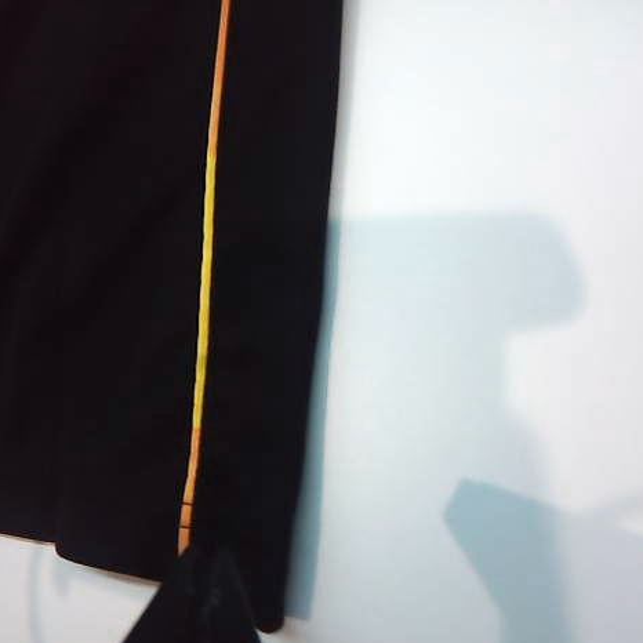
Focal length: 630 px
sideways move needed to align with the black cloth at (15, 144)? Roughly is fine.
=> Left: 9 centimeters.
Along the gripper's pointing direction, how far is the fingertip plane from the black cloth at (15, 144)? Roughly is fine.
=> About 17 centimeters.
